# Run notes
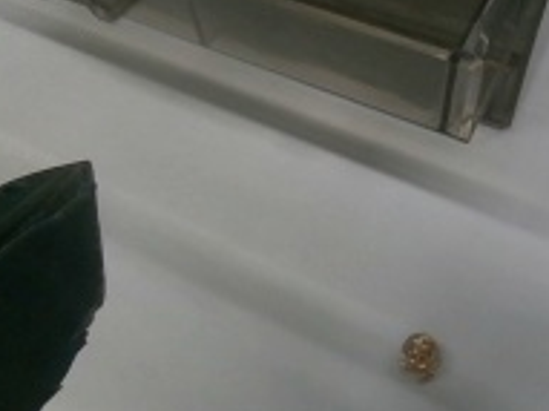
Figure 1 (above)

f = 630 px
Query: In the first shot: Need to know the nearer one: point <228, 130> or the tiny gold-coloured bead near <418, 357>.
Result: tiny gold-coloured bead near <418, 357>
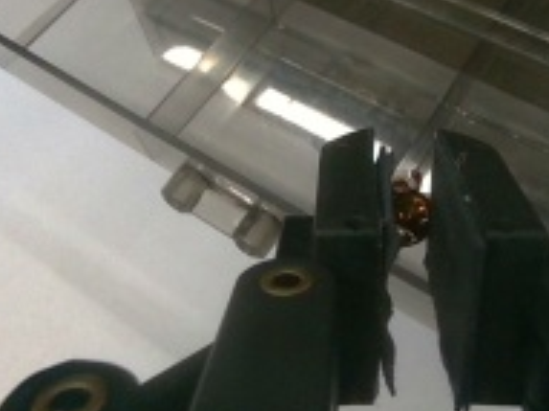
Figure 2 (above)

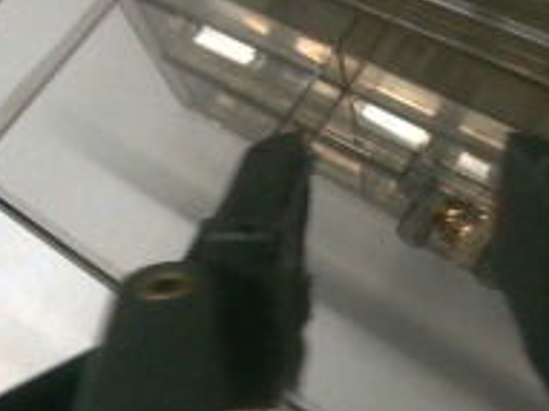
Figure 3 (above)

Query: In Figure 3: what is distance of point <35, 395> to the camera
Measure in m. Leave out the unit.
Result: 0.070
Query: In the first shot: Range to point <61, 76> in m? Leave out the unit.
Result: 0.276
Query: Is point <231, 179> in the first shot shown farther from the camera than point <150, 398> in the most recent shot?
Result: Yep.
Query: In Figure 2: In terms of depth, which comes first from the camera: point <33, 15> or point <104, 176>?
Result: point <33, 15>
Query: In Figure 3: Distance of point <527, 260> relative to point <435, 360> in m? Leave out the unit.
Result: 0.108
